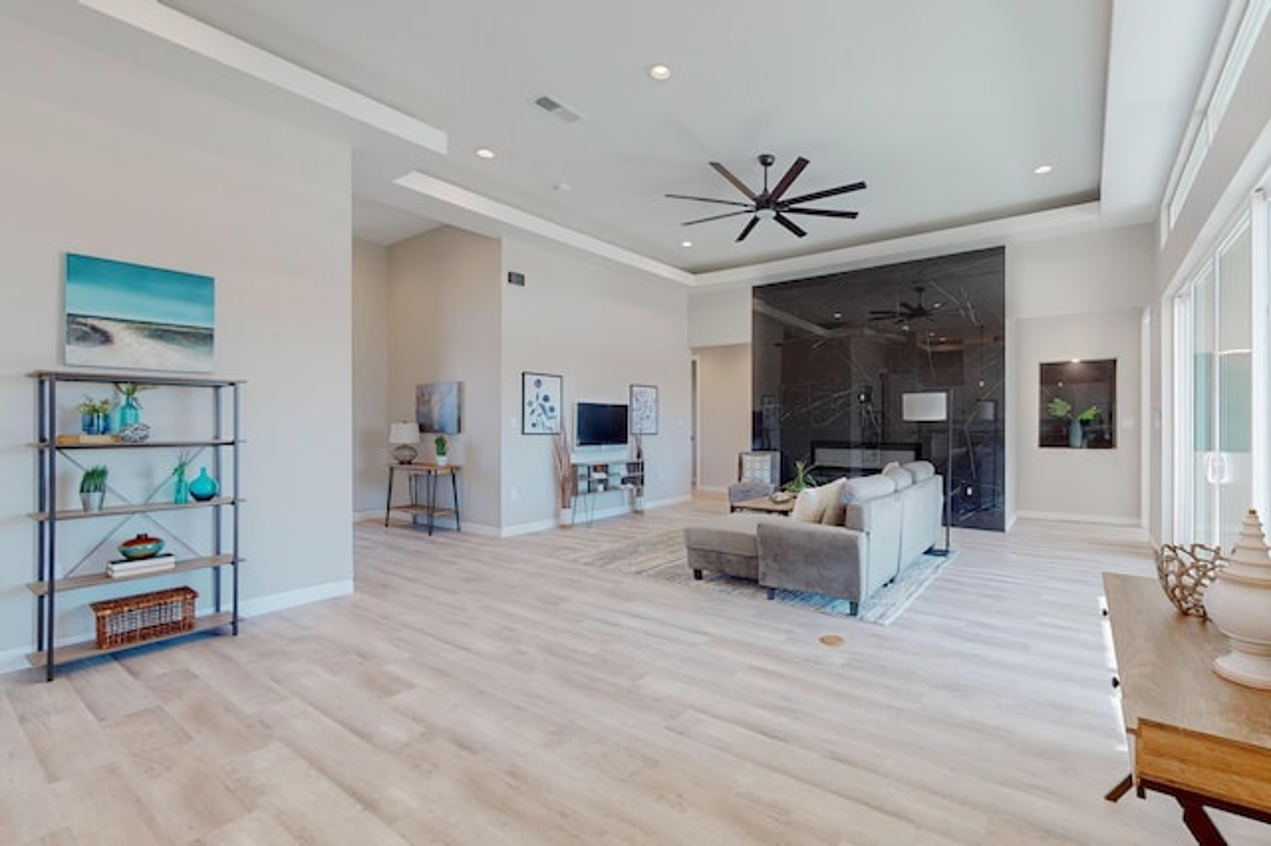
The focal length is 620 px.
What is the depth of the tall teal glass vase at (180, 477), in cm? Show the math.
Endpoints: (181, 456), (180, 504)
True size ~ 27.9 cm
Size in the image = sqrt((181 - 180)**2 + (504 - 456)**2) = 48 px
Distance = focal length * true size / size in the image = 620 * 27.9 / 48 = 360.4 cm
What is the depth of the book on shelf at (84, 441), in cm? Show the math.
Endpoints: (56, 441), (121, 441)
True size ~ 33.6 cm
Size in the image = 121 - 56 = 65 px
Distance = focal length * true size / size in the image = 620 * 33.6 / 65 = 320.5 cm
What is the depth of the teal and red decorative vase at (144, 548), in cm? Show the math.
Endpoints: (120, 554), (163, 540)
True size ~ 24.9 cm
Size in the image = sqrt((163 - 120)**2 + (554 - 540)**2) = 45 px
Distance = focal length * true size / size in the image = 620 * 24.9 / 45 = 343.1 cm
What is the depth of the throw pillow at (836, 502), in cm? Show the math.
Endpoints: (835, 480), (832, 525)
True size ~ 32.1 cm
Size in the image = sqrt((835 - 832)**2 + (525 - 480)**2) = 45 px
Distance = focal length * true size / size in the image = 620 * 32.1 / 45 = 442.3 cm
